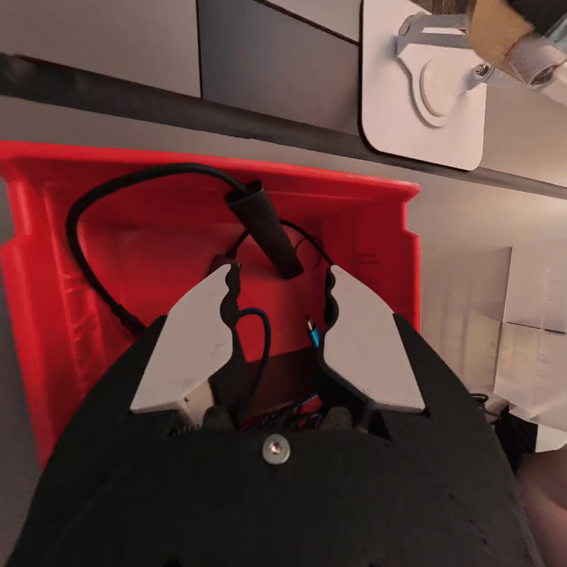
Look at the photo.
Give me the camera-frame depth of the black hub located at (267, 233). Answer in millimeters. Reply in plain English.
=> The depth is 155 mm.
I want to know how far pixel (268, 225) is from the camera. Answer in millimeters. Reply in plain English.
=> It's about 148 mm away.
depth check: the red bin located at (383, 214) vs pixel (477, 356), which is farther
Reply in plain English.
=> Pixel (477, 356) is the more distant one.
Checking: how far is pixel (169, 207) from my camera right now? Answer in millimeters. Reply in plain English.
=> 152 mm, roughly.
